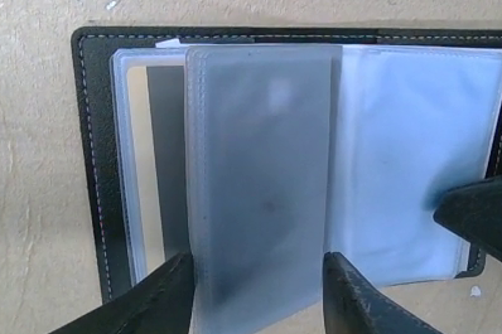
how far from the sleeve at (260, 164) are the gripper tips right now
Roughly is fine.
Approximately 3 cm.
